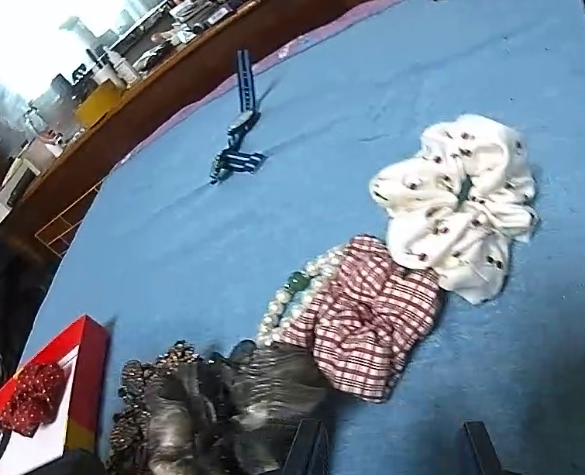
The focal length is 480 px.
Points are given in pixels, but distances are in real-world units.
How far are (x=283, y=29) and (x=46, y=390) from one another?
27.94 inches

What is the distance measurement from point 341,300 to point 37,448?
353mm

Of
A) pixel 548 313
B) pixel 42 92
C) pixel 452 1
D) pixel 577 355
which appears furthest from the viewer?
pixel 42 92

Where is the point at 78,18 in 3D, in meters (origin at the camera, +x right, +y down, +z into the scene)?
(-0.572, -0.572, 1.052)

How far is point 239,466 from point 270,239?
196mm

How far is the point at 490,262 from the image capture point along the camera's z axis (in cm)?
19.6

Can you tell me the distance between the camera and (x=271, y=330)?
280 mm

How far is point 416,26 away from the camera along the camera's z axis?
50.2 cm

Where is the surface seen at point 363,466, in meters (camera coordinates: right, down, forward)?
(0.028, 0.099, 0.189)

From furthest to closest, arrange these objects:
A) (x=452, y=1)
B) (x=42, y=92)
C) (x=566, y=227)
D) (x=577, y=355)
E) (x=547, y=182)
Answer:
(x=42, y=92) > (x=452, y=1) > (x=547, y=182) > (x=566, y=227) > (x=577, y=355)

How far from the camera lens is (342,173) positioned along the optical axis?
0.363 meters

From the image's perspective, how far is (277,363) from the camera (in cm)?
20.4

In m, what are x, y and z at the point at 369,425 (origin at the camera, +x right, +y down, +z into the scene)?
(0.033, 0.085, 0.202)

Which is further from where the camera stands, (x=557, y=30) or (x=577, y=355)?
(x=557, y=30)

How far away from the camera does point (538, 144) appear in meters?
0.258

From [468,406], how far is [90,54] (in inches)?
44.45

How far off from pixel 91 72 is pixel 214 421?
3.424ft

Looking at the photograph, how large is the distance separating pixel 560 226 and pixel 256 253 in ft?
0.718

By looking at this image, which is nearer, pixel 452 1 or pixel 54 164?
pixel 452 1

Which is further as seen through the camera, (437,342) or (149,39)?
(149,39)

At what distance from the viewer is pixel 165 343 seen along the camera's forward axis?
0.357m

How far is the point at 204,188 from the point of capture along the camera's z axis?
51.2cm

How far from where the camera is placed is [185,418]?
21.1cm
